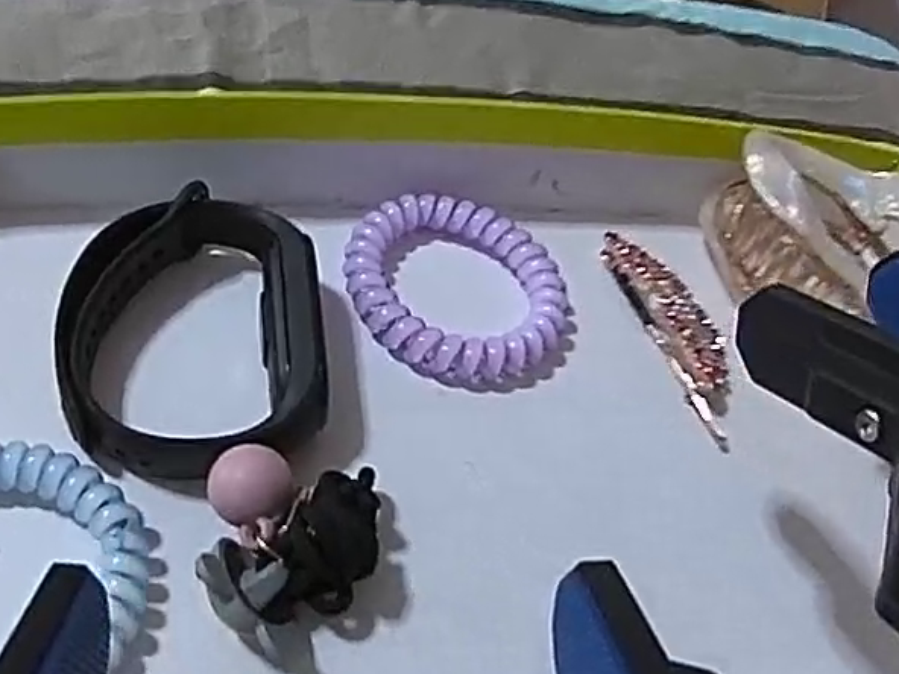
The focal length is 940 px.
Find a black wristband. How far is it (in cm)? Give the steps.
Location: (141, 245)
Opposite edges: (54, 345), (320, 317)
Span in pixels = sqrt((320 - 54)^2 + (345 - 317)^2) = 267 px
Actual span: about 5.3 cm
Depth = focal length * actual span / span in pixels = 940 * 5.3 / 267 = 18.7 cm
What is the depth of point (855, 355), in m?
0.133
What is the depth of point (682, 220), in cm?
24.9
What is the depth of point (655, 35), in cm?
31.2
